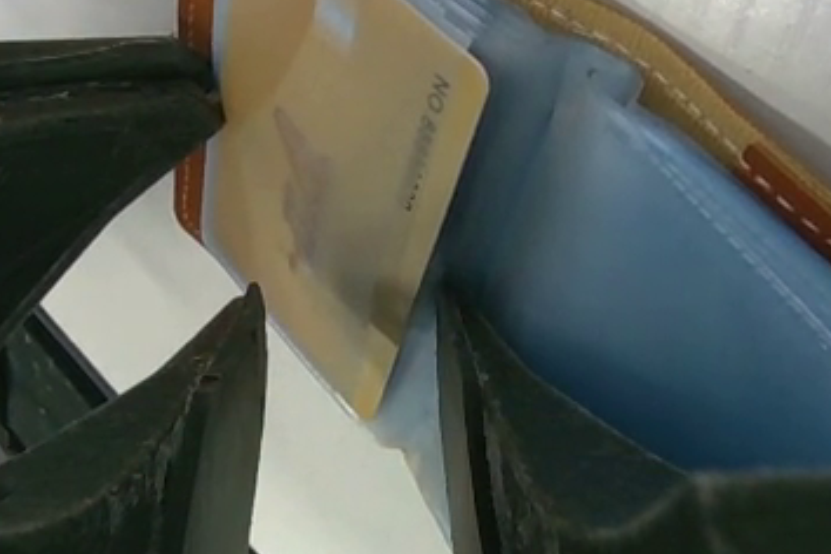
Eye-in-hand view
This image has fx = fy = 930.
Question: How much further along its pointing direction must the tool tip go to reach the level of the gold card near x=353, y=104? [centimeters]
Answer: 1.8 cm

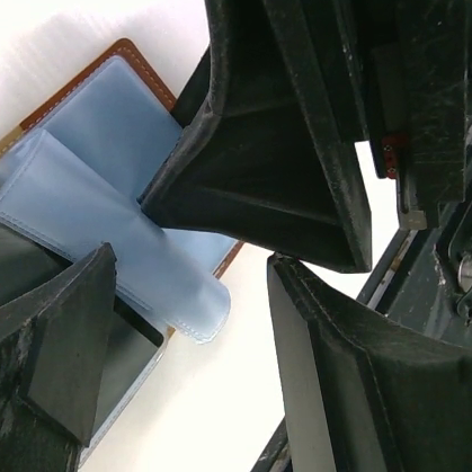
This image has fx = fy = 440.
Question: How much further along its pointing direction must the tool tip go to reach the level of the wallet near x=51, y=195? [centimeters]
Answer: 1.0 cm

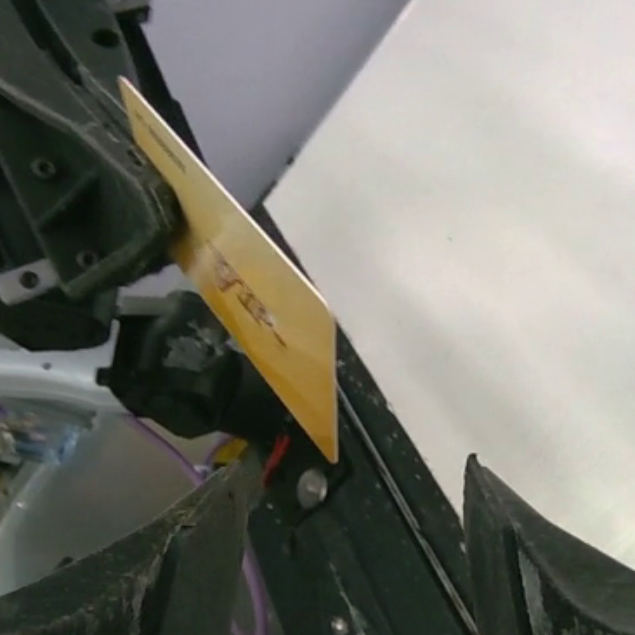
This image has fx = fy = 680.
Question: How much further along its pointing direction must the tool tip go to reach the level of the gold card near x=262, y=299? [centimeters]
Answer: 2.8 cm

